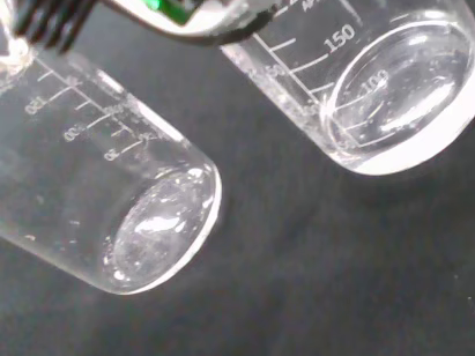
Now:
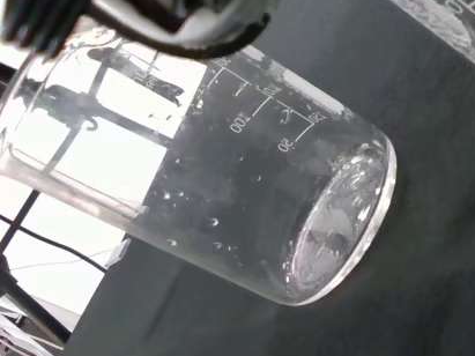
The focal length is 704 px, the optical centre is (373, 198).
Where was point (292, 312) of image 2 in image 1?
[116, 300]
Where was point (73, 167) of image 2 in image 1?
out of view
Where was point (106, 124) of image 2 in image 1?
out of view
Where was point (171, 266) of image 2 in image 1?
out of view
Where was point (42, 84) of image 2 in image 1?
out of view
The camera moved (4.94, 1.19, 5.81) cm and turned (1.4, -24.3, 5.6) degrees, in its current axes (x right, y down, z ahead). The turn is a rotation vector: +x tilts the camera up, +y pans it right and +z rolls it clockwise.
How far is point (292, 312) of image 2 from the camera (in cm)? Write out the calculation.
Match in image 1: (116, 300)
Lens distortion: small
Without the rotation = (116, 300) rotated by (-1.4, 24.3, -5.6) degrees = (436, 321)
Disparity in x = 436 - 292 = 144 px
Pixels from centre = 436 - 373 = 63 px
Depth = (focal length · move right - pixels from centre · move ahead) / disparity = (704 · 4.94 - 63 · 5.81) / 144 = (3477.76 - 366.03) / 144 = 3111.73 / 144 = 21.6 cm
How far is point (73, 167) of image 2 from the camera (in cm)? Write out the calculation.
Match in image 1: out of view, so can't triangulate
Depth ≈ 17.2 cm
